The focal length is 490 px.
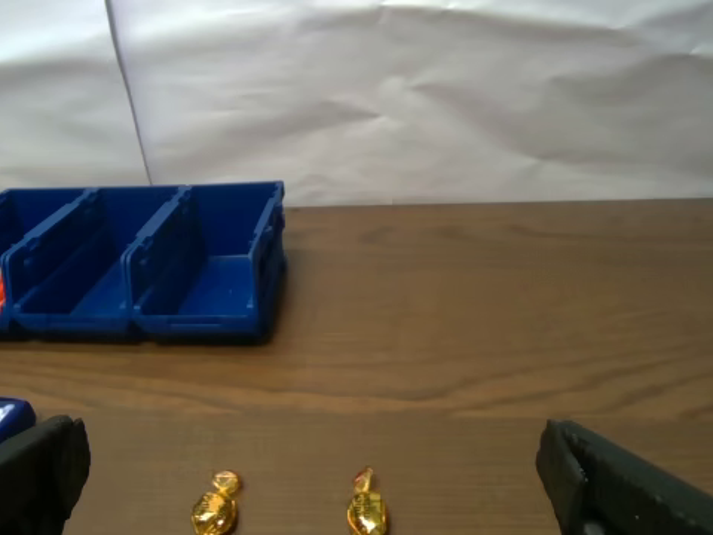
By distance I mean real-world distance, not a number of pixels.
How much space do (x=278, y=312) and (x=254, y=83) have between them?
26.9 centimetres

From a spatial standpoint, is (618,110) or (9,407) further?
(618,110)

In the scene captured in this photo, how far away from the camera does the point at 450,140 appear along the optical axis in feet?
1.824

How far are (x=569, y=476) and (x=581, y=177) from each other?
1.804 ft

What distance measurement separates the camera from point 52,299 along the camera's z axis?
0.390 m

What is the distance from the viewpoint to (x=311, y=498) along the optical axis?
265 mm

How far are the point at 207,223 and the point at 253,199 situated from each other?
0.053m

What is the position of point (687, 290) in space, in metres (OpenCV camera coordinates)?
(0.281, 0.020, 0.436)

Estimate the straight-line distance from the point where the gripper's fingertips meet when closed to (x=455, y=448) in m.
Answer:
0.221

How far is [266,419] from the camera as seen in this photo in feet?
1.026

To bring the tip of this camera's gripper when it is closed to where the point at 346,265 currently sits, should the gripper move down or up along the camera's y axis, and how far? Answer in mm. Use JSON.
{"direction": "up", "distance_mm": 34}

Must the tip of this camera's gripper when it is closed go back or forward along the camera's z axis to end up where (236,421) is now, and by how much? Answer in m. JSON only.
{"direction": "forward", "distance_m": 0.213}

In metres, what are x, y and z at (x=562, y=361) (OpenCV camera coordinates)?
(0.147, 0.068, 0.360)

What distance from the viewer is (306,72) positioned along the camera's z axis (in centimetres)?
52.1

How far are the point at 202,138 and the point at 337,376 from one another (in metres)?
0.356

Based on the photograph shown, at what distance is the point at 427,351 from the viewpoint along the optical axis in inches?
14.58

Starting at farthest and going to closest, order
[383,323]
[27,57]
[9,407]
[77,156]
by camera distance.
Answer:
[77,156] → [27,57] → [383,323] → [9,407]

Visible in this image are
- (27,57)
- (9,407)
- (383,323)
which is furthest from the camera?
(27,57)

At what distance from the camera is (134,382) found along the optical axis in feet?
1.125

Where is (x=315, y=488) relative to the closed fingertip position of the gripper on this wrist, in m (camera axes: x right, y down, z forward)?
(-0.016, 0.092, 0.171)

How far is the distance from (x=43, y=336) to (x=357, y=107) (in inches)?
15.06

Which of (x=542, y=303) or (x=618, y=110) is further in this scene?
(x=618, y=110)

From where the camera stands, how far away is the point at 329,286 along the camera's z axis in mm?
451

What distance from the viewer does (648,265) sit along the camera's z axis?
1.555 ft

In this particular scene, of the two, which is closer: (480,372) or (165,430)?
(165,430)

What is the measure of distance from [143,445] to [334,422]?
122 millimetres

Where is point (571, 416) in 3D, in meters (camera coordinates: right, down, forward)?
(0.135, 0.094, 0.316)
